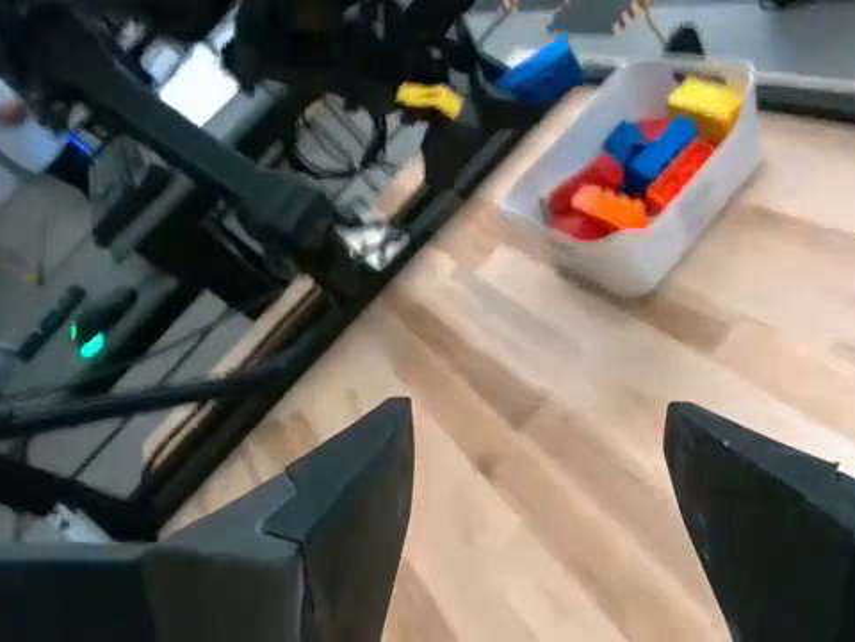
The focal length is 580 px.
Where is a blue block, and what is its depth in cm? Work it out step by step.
Position in the image: (647, 166)
Edges: (625, 187), (691, 122)
Size in pixels = √((691 - 625)² + (187 - 122)²) = 93 px
True size ≈ 7.7 cm
Distance from the camera = focal length · true size / size in pixels = 580 · 7.7 / 93 = 48.0 cm
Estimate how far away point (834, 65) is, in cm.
171.6
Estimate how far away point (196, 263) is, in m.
0.933
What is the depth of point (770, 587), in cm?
7.4
